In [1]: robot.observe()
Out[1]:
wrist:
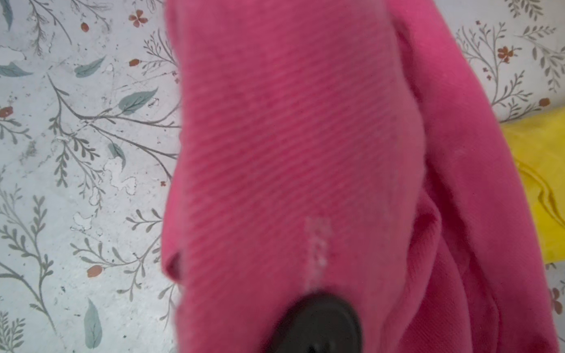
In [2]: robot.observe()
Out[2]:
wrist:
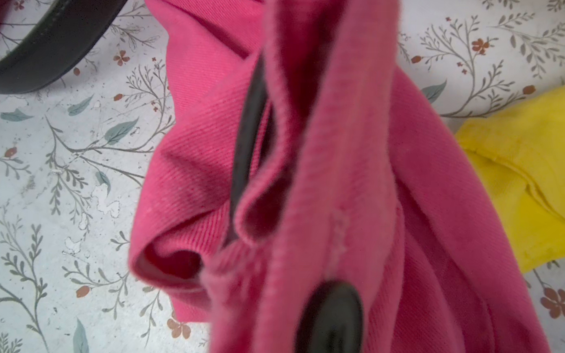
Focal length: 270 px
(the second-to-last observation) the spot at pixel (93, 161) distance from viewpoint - 0.197 m
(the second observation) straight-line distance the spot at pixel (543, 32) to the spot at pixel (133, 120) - 0.341 m
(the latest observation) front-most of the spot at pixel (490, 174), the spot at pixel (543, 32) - the spot at pixel (490, 174)
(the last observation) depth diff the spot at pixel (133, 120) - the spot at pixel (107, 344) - 0.044 m
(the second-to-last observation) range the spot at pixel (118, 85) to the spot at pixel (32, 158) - 0.080 m
